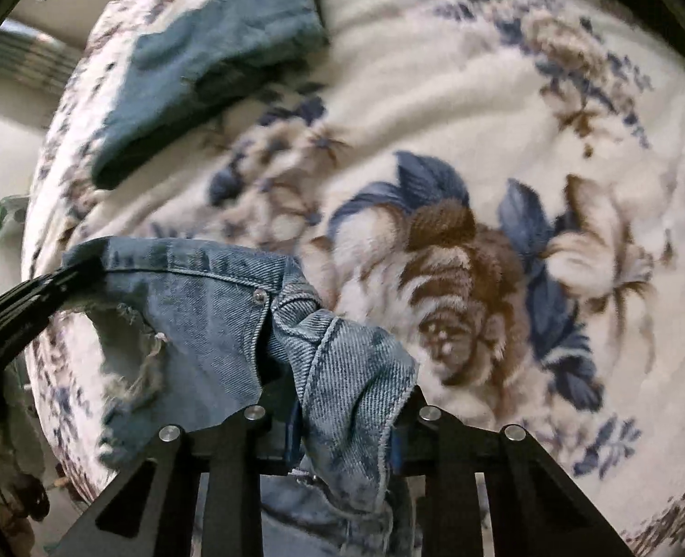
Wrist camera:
> Tell me the distance from the camera to the spot at (381, 311). (in mm)
170 millimeters
> Depth difference? the spot at (206, 265) vs. the spot at (343, 410). (in mm)
29 millimeters
> Which has the larger depth value, the spot at (388, 40) or the spot at (537, 118)?
the spot at (388, 40)
> What's the length of the vector from the spot at (381, 311) to the spot at (388, 40)? (in mm)
219 millimeters
> Is the separation between the spot at (528, 134) and the camera under 80 millimeters? Write 1 for yes and 0 for no.
0
> What's the length of the vector from the spot at (537, 118) to the spot at (528, 134)? (in mm)
20 millimeters
> The spot at (438, 138) — depth? (in mm)
172 millimeters
